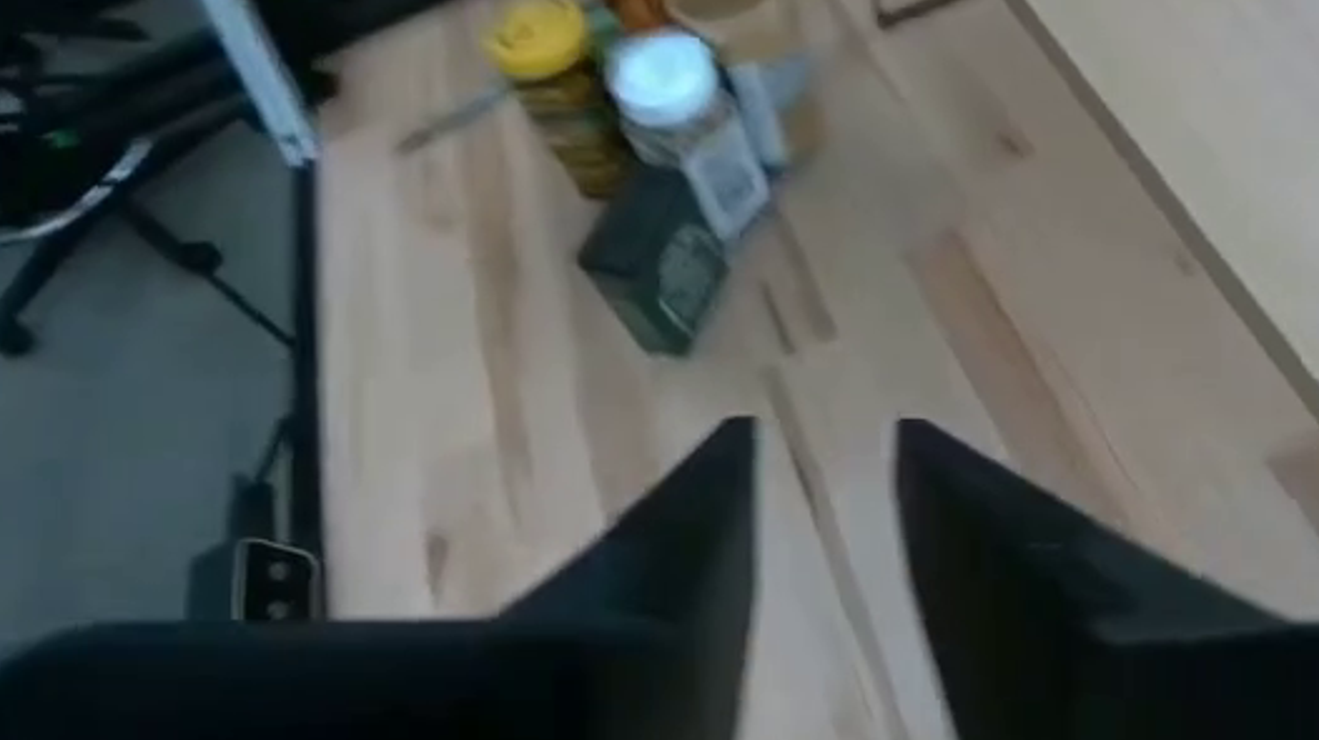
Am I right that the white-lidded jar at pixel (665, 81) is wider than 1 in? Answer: yes
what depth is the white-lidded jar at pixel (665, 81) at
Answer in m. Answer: 0.349
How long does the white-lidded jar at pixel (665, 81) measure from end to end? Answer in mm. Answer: 107
